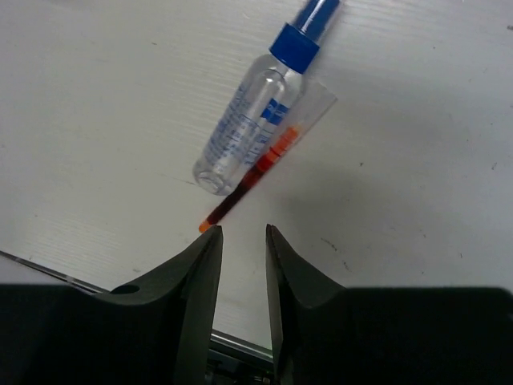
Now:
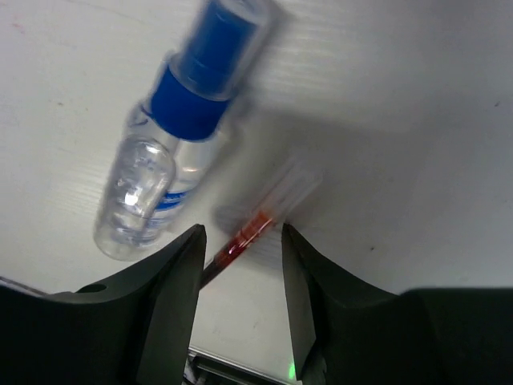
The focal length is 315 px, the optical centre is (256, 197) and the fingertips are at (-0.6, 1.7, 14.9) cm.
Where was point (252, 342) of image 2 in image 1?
[246, 299]
